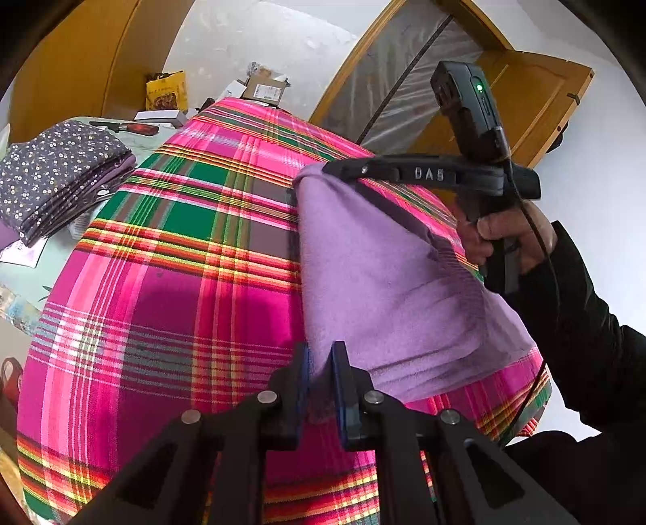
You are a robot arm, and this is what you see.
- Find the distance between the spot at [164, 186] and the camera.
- 6.4 inches
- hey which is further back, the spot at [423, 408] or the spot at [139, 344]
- the spot at [423, 408]
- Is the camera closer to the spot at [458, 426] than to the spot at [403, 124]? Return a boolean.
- true
